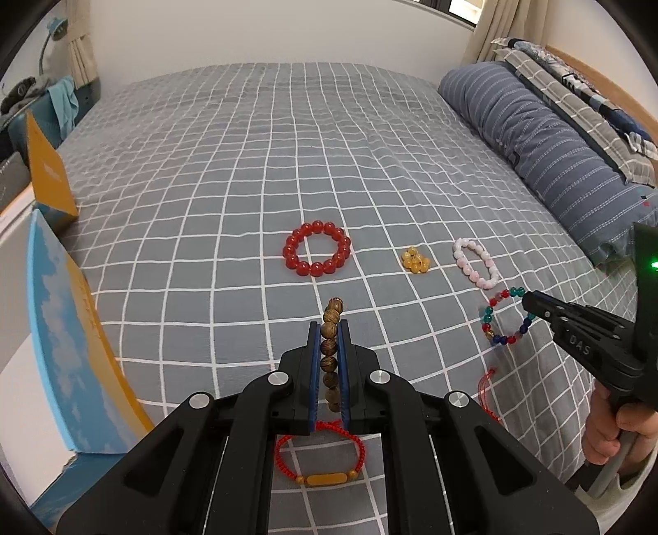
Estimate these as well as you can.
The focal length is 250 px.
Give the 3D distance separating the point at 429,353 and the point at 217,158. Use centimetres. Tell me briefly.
About 42.1 cm, straight-line.
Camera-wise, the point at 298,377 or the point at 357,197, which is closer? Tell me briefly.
That would be the point at 298,377.
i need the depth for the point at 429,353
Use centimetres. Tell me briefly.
Roughly 21.0 cm from the viewpoint.
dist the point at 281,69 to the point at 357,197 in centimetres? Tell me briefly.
The distance is about 75.0 cm.
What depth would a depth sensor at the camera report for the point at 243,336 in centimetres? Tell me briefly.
It's about 20.1 cm away.
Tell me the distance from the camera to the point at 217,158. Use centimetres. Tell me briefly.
It's about 37.4 cm away.
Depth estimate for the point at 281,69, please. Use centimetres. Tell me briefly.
The point at 281,69 sits about 69.3 cm away.
